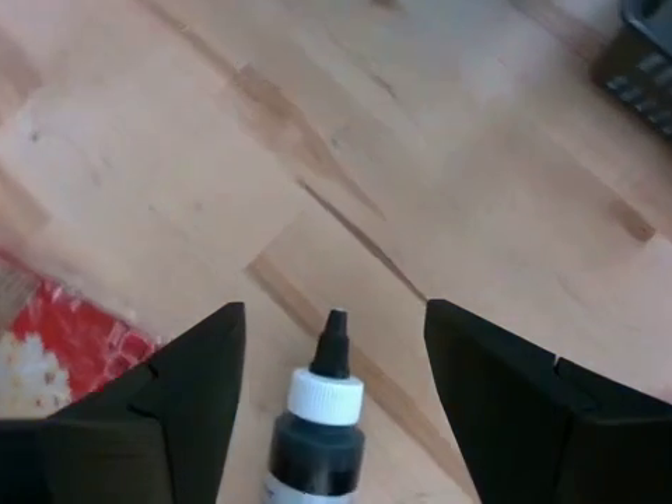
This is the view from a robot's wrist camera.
Euclidean the white-capped dark bottle at 315,434–the surface at 549,406 = 0.108 m
Euclidean the surface at 143,263–the surface at 119,226 = 0.020 m
Euclidean the surface at 647,282–the surface at 541,262 = 0.043 m
Euclidean the surface at 609,364–the surface at 336,142 = 0.144 m
closer: the surface at 119,226 or the white-capped dark bottle at 315,434 = The white-capped dark bottle at 315,434
the surface at 609,364 distance to camera = 0.190 m
